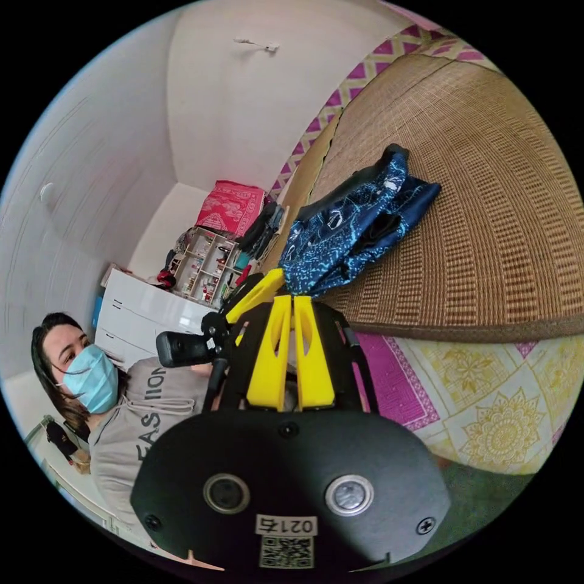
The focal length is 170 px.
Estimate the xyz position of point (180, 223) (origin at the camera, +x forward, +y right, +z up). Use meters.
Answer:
(3.049, -2.477, 1.647)

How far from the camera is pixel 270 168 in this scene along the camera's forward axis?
2431mm

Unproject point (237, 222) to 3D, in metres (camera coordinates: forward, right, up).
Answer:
(2.962, -1.080, 1.443)

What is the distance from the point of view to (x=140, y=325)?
2.11 meters

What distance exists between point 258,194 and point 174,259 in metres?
2.07

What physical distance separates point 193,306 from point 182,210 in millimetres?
2307

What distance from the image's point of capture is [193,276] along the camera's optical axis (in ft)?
10.04

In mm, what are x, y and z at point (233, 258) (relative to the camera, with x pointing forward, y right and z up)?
(3316, -1251, 833)

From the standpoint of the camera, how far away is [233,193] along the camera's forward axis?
293.1 centimetres

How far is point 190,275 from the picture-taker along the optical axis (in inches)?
119.71

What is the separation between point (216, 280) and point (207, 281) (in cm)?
23.2

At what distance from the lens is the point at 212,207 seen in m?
2.87

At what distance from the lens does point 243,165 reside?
8.046 feet

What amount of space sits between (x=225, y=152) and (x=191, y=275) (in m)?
2.37

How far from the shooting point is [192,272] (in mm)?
3065

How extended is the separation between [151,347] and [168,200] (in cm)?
318.1

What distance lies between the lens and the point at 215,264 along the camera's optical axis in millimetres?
3199
